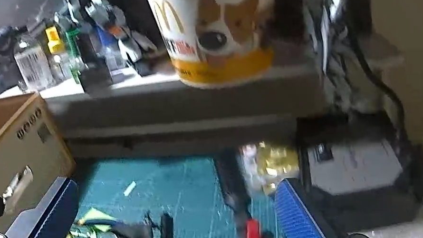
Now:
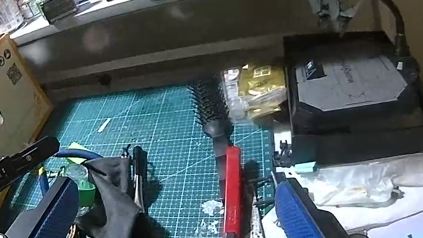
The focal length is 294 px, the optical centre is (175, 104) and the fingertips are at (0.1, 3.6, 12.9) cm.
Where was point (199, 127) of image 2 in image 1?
[220, 199]
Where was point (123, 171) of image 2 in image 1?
[146, 234]
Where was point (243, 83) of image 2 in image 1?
[261, 161]
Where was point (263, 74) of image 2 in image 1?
[279, 155]
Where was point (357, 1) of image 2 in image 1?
[366, 97]
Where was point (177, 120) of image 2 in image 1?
[200, 191]
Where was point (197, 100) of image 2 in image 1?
[218, 173]
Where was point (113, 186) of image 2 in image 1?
out of view
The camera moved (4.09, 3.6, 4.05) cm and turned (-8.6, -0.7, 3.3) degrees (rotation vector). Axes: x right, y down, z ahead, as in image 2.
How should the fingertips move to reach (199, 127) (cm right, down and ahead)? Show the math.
Match in image 1: (220, 199)
Lens distortion: too large to triangulate
Depth: about 34.0 cm
Right of the camera = (x - centre x) * depth / focal length = (199 - 175) * 34.0 / 294 = 2.8 cm
Down from the camera = (y - centre y) * depth / focal length = (127 - 104) * 34.0 / 294 = 2.7 cm
Offset = (right, down, depth) - fingertips = (2.8, 2.7, 34.0) - (0.1, 3.6, 12.9) = (2.7, -0.9, 21.1) cm
Is that point where the fingertips would close? no
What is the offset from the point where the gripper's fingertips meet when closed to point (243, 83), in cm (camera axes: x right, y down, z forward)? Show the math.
Match in image 1: (261, 161)
Lens distortion: too large to triangulate
Depth: about 32.8 cm
Right of the camera: about 7.8 cm
Down from the camera: about -2.4 cm
Offset = (right, down, depth) - fingertips = (7.8, -2.4, 32.8) - (0.1, 3.6, 12.9) = (7.7, -6.0, 19.9) cm
Is that point where the fingertips would close? no
